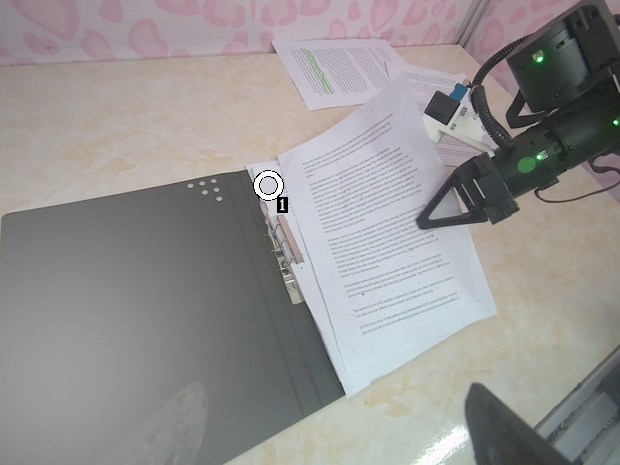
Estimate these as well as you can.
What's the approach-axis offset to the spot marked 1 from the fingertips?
12.7 inches

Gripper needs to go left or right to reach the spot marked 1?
Left

